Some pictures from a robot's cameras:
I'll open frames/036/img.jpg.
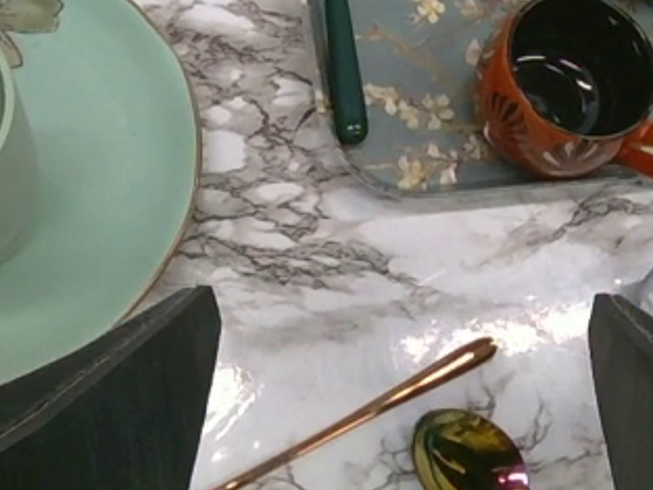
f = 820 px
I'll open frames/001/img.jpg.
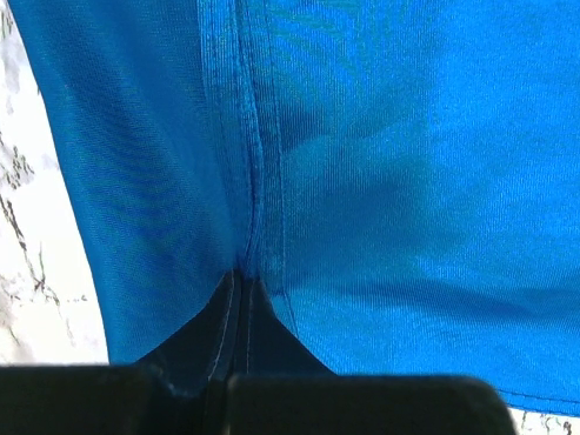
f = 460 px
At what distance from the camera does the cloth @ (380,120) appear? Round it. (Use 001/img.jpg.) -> roughly 13 centimetres
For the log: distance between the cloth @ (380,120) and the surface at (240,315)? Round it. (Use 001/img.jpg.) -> roughly 6 centimetres
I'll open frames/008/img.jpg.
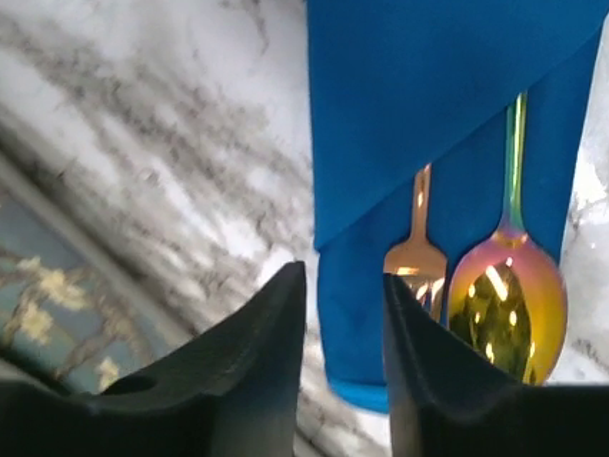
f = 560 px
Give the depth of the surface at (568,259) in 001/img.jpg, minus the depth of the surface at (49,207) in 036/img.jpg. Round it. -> -21 centimetres
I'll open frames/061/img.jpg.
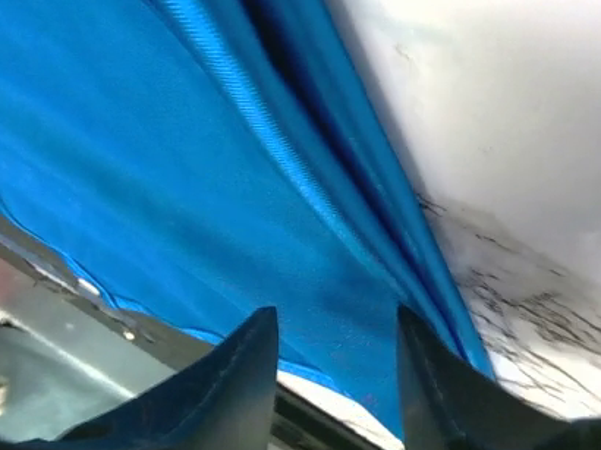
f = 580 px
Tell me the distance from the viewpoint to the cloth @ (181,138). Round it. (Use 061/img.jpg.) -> roughly 14 centimetres
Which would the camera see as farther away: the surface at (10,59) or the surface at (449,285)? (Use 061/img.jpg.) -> the surface at (10,59)
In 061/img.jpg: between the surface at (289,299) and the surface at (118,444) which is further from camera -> the surface at (289,299)
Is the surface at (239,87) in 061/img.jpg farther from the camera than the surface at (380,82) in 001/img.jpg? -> nope
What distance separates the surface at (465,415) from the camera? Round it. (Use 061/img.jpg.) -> roughly 8 centimetres
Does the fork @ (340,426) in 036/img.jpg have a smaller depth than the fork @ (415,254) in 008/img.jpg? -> nope
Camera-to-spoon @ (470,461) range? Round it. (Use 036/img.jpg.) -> roughly 33 centimetres
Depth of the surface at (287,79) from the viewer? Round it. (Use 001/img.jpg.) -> roughly 12 centimetres
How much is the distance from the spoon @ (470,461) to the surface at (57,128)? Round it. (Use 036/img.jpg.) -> roughly 23 centimetres
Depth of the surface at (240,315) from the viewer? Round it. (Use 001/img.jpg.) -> roughly 11 centimetres
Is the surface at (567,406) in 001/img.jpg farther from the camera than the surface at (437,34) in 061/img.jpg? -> yep
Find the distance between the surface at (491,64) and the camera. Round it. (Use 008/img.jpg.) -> roughly 15 centimetres
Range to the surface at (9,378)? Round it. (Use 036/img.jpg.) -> roughly 33 centimetres
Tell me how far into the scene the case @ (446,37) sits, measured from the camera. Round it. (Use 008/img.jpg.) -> roughly 15 centimetres
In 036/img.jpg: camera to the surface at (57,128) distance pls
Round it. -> roughly 37 centimetres
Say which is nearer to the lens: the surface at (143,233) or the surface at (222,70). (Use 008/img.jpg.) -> the surface at (222,70)
